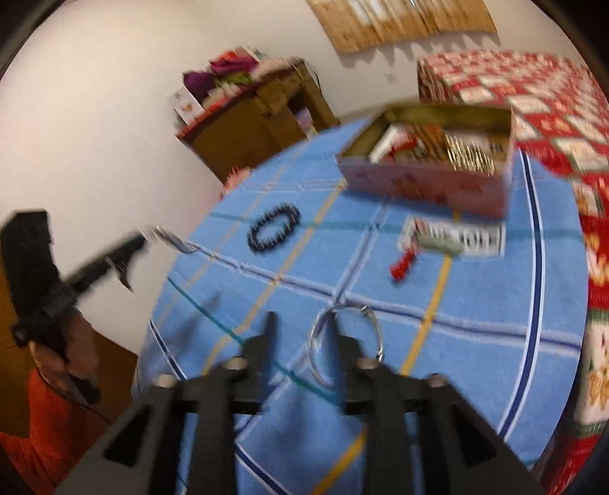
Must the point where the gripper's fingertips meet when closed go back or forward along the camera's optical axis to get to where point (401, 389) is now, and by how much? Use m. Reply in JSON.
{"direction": "back", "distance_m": 0.060}

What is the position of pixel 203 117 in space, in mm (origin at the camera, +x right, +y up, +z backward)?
(-535, 807, -1069)

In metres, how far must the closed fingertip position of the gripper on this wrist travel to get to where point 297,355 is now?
0.059

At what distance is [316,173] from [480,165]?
242mm

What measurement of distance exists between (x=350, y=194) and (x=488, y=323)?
21.6cm

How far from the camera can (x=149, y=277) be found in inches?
42.22

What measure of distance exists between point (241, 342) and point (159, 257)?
3.843 feet

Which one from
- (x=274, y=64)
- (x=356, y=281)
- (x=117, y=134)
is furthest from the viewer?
(x=274, y=64)

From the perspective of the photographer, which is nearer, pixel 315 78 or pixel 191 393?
pixel 191 393

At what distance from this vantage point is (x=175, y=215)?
1225mm

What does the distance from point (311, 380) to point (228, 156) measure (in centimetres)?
143.8

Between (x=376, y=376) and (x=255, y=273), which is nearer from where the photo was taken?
(x=376, y=376)

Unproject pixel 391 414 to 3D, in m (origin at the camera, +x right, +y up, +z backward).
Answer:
(0.028, -0.047, -0.055)

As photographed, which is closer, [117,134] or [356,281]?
[356,281]

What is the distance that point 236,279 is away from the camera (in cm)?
28.4

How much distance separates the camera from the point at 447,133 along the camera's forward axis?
23.3 centimetres

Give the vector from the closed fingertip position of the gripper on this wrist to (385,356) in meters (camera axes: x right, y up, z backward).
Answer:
(0.057, -0.028, -0.009)

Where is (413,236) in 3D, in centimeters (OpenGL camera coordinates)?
(10.3, 2.1, -18.8)

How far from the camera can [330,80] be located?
5.425 feet

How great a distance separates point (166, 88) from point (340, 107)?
5.078 ft

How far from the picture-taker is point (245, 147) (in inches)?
48.05

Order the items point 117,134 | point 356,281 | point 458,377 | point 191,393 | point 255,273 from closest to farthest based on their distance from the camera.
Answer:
point 191,393, point 458,377, point 356,281, point 255,273, point 117,134

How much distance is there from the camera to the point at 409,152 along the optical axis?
0.209 m

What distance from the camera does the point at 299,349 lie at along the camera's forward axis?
17.8cm

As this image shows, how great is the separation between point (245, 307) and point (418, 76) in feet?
4.641

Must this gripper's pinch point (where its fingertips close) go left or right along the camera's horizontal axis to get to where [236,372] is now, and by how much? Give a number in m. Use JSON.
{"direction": "left", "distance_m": 0.024}

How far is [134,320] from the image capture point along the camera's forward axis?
97.4 cm
